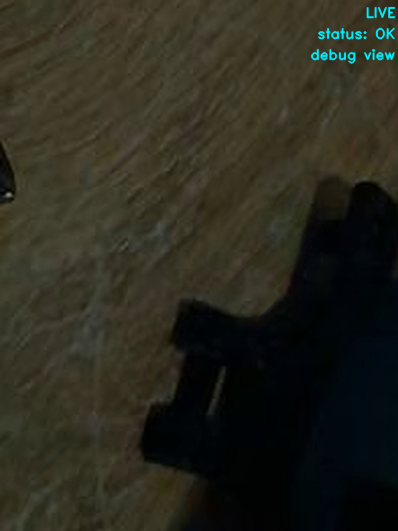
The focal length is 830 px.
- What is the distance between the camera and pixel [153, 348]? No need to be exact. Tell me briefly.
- It's about 0.14 m away.
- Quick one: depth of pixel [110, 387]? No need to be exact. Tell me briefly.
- 0.13 m from the camera.
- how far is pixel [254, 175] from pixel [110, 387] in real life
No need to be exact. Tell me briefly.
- They're about 0.05 m apart.
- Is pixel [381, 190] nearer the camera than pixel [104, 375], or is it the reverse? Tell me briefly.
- It looks like pixel [104, 375] is nearer.
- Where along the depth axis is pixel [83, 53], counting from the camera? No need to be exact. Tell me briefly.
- 0.13 m, roughly.
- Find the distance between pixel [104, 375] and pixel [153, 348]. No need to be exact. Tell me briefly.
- About 0.01 m.
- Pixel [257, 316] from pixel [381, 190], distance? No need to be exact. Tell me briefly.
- Around 0.04 m.
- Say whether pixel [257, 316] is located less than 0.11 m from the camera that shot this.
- no
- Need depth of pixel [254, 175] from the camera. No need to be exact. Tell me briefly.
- Roughly 0.15 m.
